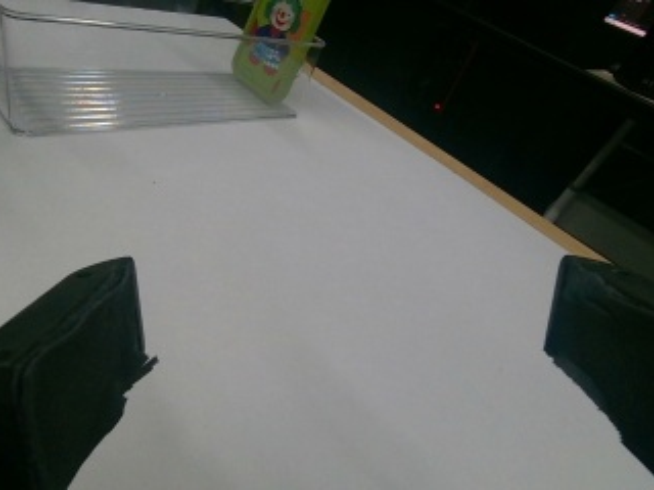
Prompt: Which is closer: the point at (507, 129), the tray seen at (127, 84)?
Response: The tray seen at (127, 84)

Prompt: what's the real distance the point at (113, 254) to the tray seen at (127, 84)
Response: 18.7 cm

Prompt: How far is the point at (187, 350) from where the picture was taken?
Response: 19.4 cm

